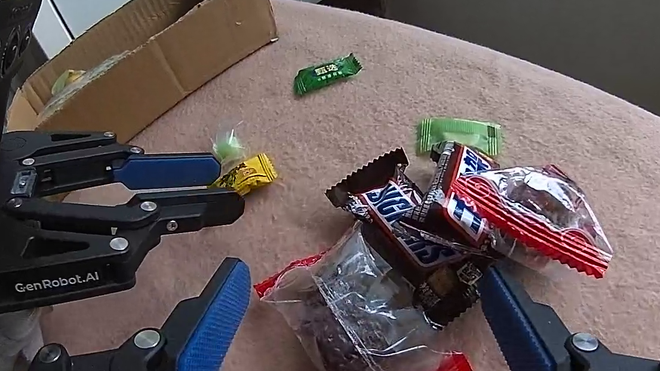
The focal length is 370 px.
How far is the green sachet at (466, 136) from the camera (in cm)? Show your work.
True size ≈ 4.7 cm
Endpoints: (418, 135), (501, 138)
Apparent size = √((501 - 418)² + (138 - 135)²) = 83 px
Depth = focal length · true size / apparent size = 370 · 4.7 / 83 = 21.0 cm
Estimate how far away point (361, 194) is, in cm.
17.1
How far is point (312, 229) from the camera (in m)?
0.18
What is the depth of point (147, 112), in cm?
24.9
